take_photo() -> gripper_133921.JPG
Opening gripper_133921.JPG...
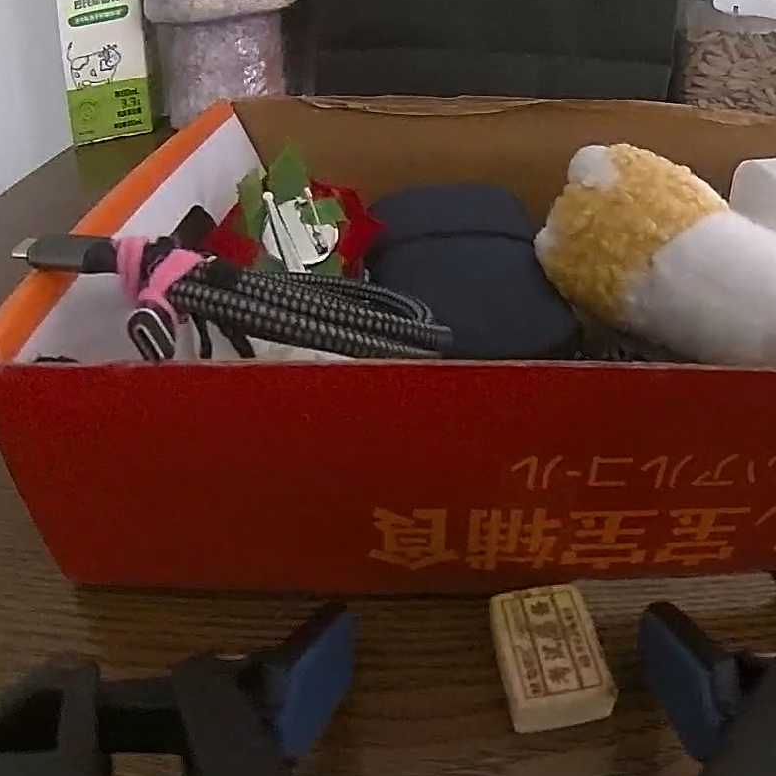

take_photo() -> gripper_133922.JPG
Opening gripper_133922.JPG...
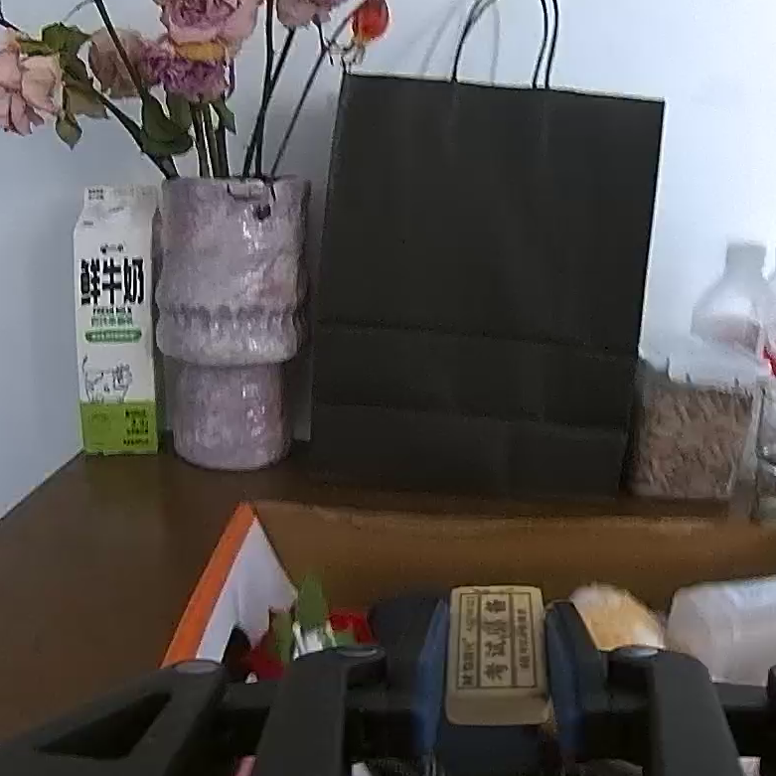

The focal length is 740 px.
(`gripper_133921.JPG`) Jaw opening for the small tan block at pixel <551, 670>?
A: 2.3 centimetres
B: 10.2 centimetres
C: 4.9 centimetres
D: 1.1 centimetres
A
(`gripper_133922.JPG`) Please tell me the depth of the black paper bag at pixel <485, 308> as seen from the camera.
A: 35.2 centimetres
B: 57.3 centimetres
B
